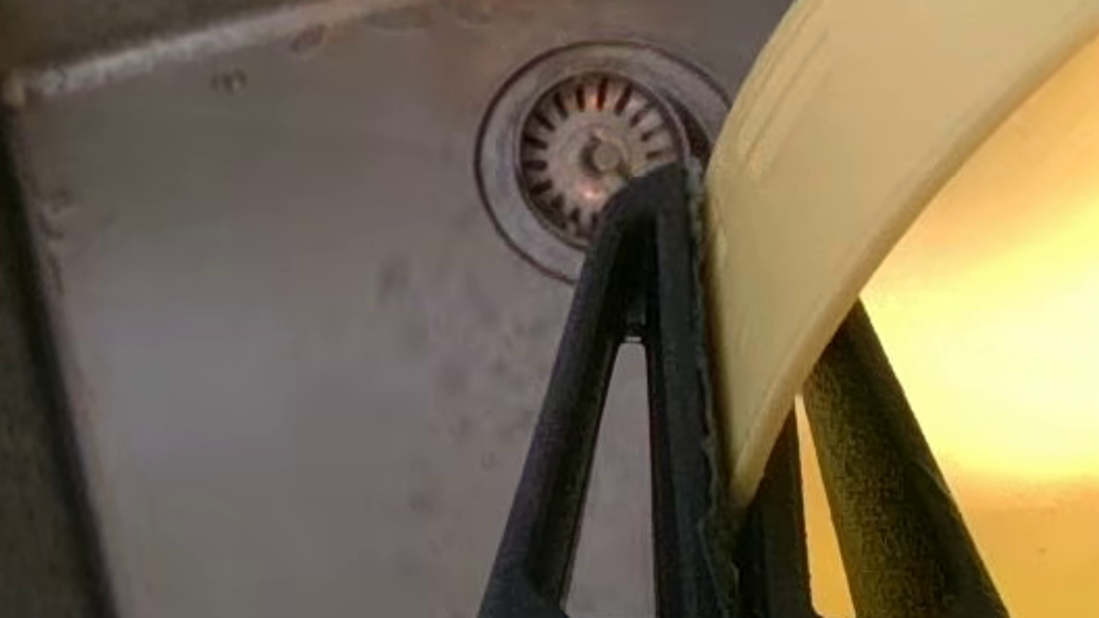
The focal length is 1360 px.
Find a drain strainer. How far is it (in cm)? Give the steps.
Position in the image: (604, 111)
Edge pixels: (495, 219), (673, 56)
Apparent size = √((673 − 495)² + (219 − 56)²) = 241 px
Physical size ≈ 10.6 cm
Depth = focal length × physical size / apparent size = 1360 × 10.6 / 241 = 59.8 cm
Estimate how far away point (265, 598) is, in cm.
49.1
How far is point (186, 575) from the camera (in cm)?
49.0
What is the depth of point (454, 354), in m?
0.529
